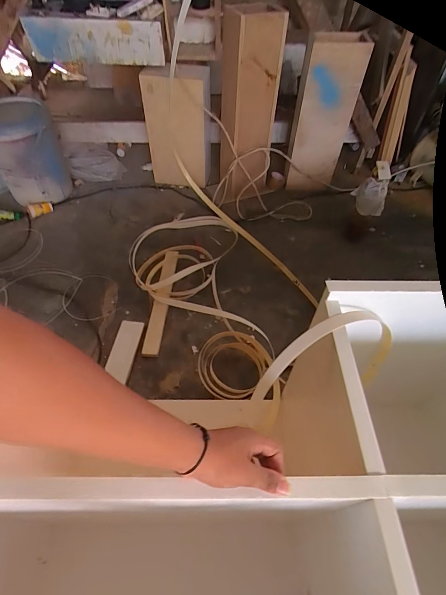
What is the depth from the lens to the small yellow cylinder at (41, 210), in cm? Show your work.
Edge pixels: (27, 213), (52, 205)
Physical span across the view ≈ 12.3 cm
Span in pixels = sqrt((52 - 27)^2 + (213 - 205)^2) = 26 px
Focal length ≈ 330 px
Depth = focal length * physical span / span in pixels = 330 * 12.3 / 26 = 156.1 cm
